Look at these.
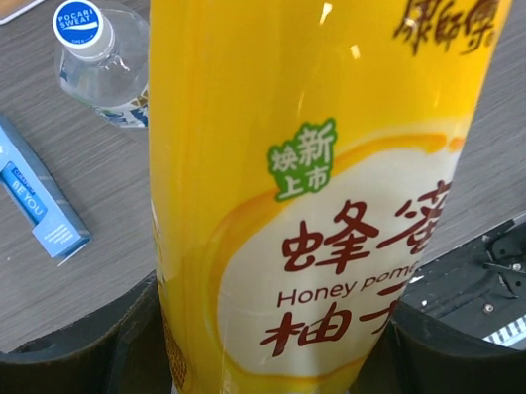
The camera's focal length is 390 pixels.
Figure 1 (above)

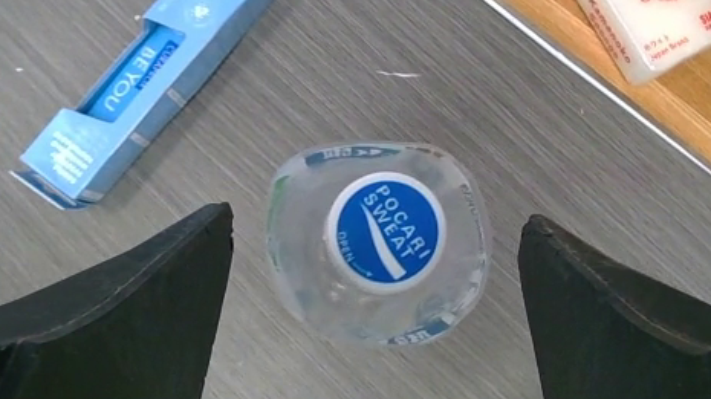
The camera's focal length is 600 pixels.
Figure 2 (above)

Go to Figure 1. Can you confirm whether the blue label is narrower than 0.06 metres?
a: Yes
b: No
a
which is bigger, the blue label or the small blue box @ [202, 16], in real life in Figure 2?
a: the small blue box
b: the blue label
a
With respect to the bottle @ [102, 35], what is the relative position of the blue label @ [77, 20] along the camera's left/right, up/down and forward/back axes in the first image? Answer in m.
Left by 0.013 metres / up by 0.007 metres / back by 0.003 metres.
